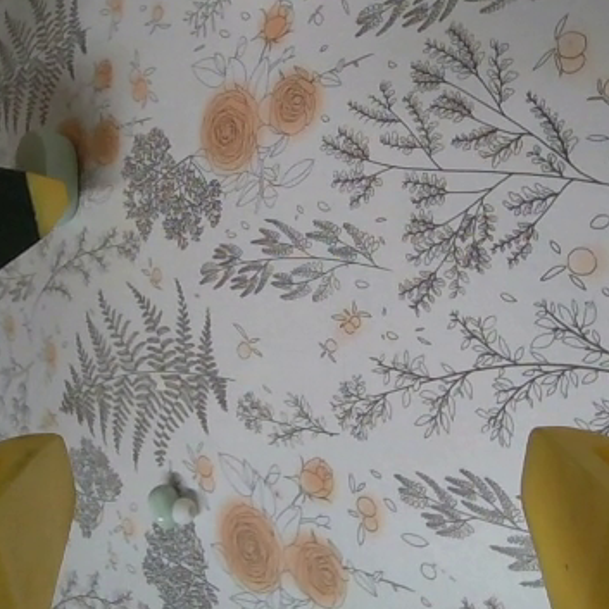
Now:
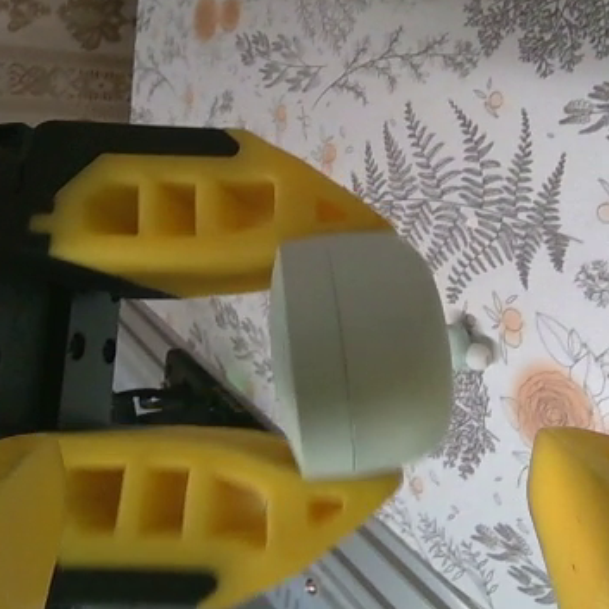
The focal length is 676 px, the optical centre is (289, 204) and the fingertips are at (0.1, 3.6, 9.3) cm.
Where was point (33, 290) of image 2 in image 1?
out of view
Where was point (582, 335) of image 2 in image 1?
[251, 463]
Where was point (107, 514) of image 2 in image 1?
out of view
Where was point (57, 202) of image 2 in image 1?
out of view
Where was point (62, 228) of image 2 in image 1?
out of view
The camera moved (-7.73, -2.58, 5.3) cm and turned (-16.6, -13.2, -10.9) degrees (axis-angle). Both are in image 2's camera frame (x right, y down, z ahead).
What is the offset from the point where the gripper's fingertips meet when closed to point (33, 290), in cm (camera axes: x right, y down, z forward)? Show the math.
Same point in image 1: out of view, so can't triangulate
Depth: about 14.8 cm
Right of the camera = (x - centre x) * depth / focal length = (33 - 289) * 14.8 / 676 = -5.6 cm
Down from the camera = (y - centre y) * depth / focal length = (290 - 204) * 14.8 / 676 = 1.9 cm
From the fingertips = (right, down, depth) - fingertips = (-5.6, 1.9, 14.8) - (0.1, 3.6, 9.3) = (-5.7, -1.7, 5.5) cm
Between the fingers? no
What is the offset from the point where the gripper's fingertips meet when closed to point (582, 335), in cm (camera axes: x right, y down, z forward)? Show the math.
Same point in image 1: (251, 463)
Lens distortion: small
Without the rotation = (251, 463) rotated by (16.6, 13.2, 10.9) degrees = (378, 260)
Disparity in x = 378 - 582 = -204 px
Pixels from centre = 378 - 289 = 89 px
Depth = (focal length * move right - pixels from centre * move ahead) / disparity = (676 * (-7.73) - 89 * 5.3) / (-204) = (-5225.48 - 471.7) / (-204) = -5697.18 / (-204) = 27.9 cm
Right of the camera = (x - centre x) * depth / focal length = (582 - 289) * 27.9 / 676 = 12.1 cm
Down from the camera = (y - centre y) * depth / focal length = (335 - 204) * 27.9 / 676 = 5.4 cm
From the fingertips = (right, down, depth) - fingertips = (12.1, 5.4, 27.9) - (0.1, 3.6, 9.3) = (12.0, 1.8, 18.6) cm
Between the fingers? no
